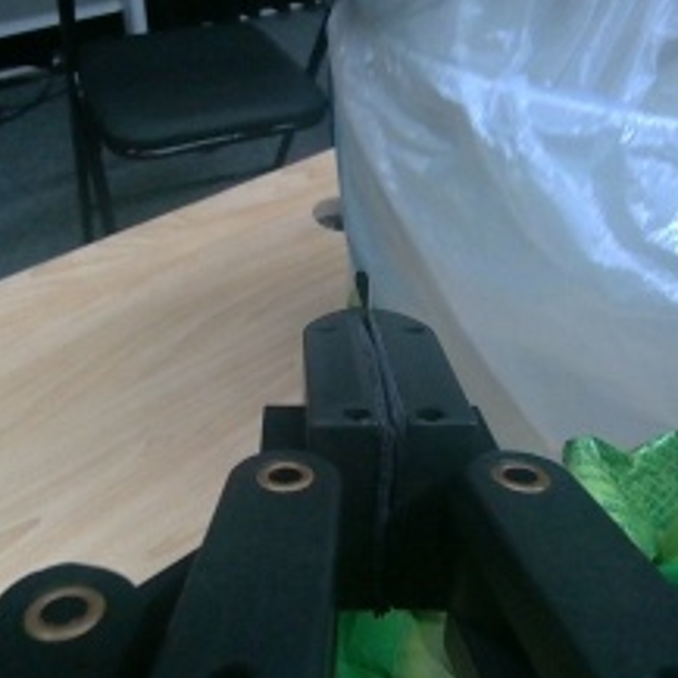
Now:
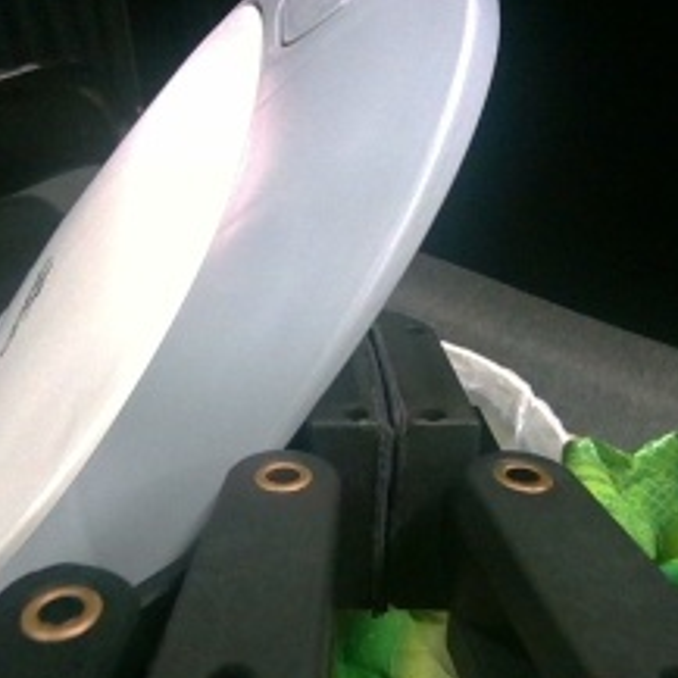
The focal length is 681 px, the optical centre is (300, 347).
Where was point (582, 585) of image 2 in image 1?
on the gripper
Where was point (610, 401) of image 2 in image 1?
out of view
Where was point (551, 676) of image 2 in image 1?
on the gripper
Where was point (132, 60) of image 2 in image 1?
out of view
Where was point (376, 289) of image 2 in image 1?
moved
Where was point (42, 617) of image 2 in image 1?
on the gripper
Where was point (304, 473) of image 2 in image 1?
on the gripper
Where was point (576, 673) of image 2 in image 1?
on the gripper
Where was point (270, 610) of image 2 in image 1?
on the gripper
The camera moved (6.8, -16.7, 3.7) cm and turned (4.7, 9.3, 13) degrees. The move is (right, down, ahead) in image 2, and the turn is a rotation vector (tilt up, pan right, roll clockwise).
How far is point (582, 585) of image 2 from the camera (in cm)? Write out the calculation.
Same point in image 1: it moves with the camera, so can't triangulate
Estimated depth ≈ 5.8 cm
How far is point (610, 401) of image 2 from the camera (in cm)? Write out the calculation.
Same point in image 1: out of view, so can't triangulate
Estimated depth ≈ 139.8 cm
